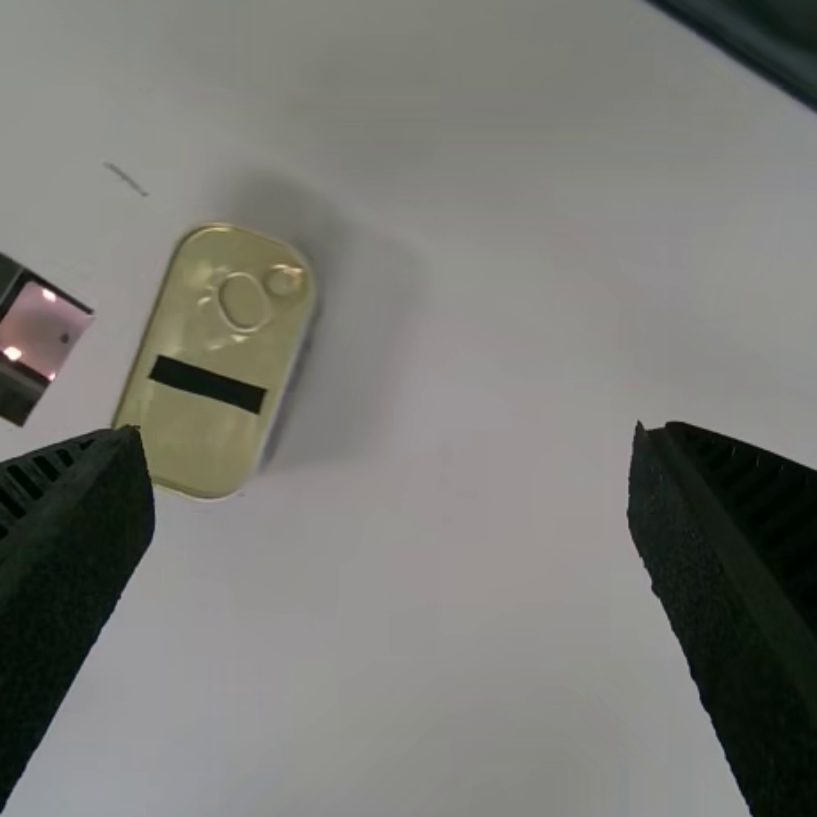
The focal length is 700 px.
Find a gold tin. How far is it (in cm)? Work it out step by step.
Pixel: (232, 319)
Endpoints: (171, 488), (262, 235)
Apparent span = √((262 − 171)² + (488 − 235)²) = 269 px
Physical span ≈ 10.1 cm
Depth = focal length × physical span / apparent span = 700 × 10.1 / 269 = 26.3 cm
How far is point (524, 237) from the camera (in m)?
0.319
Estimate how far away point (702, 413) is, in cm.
32.5
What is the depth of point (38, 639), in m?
0.080
